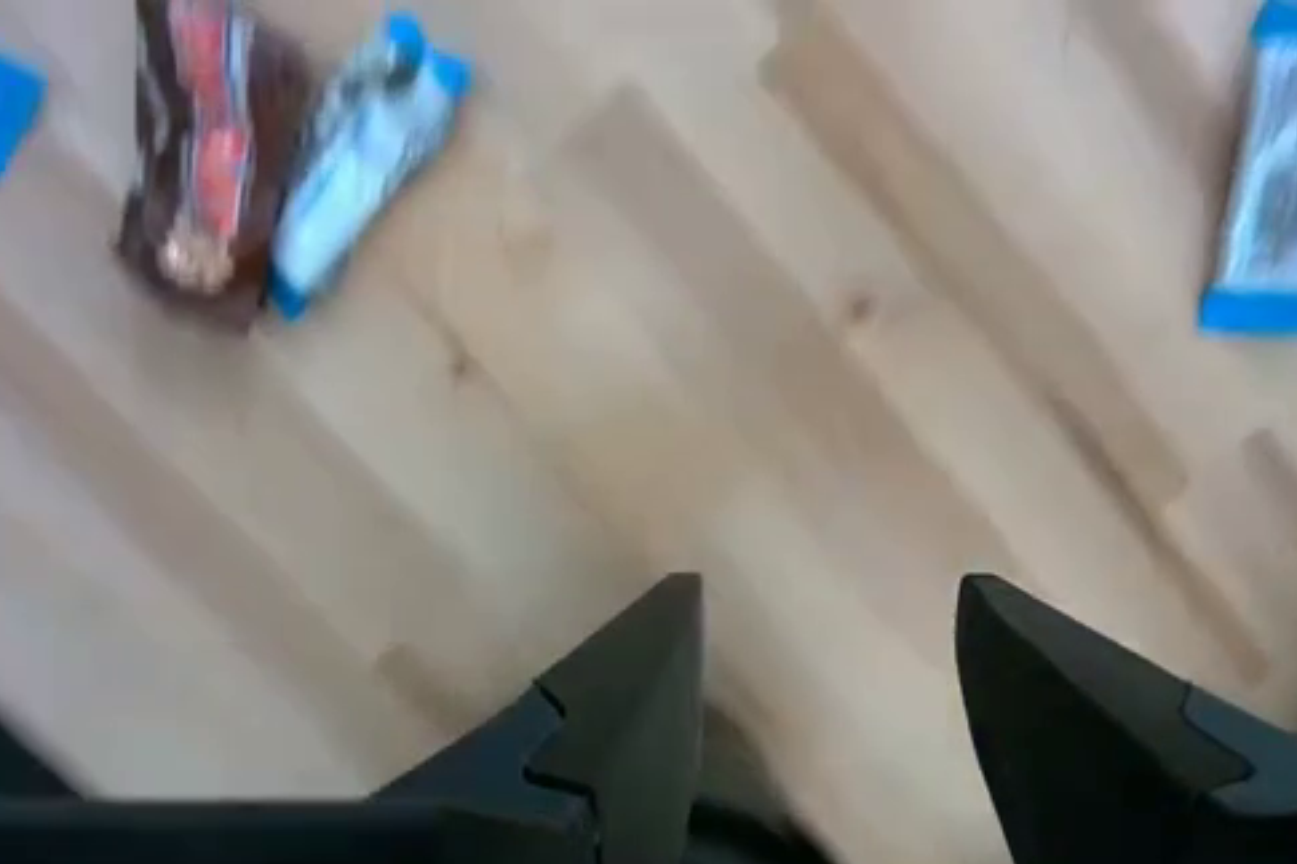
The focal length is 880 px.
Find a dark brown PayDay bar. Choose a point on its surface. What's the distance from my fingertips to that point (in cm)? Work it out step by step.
Where the fingertips would meet: at (855, 623), depth: about 10.9 cm
Dark brown PayDay bar: at (225, 76), depth: about 21.9 cm
Ahead = object depth - fingertip depth = 21.9 - 10.9 = 11.0 cm
Right of the fingertips: about -14.9 cm
Down from the fingertips: about -12.0 cm
Total distance = sqrt(ahead^2 + right^2 + down^2) = sqrt(11.0^2 + (-14.9)^2 + (-12.0)^2) = 22.1 cm
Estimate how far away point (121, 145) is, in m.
0.24
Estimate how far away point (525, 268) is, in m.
0.26
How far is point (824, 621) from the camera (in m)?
0.28
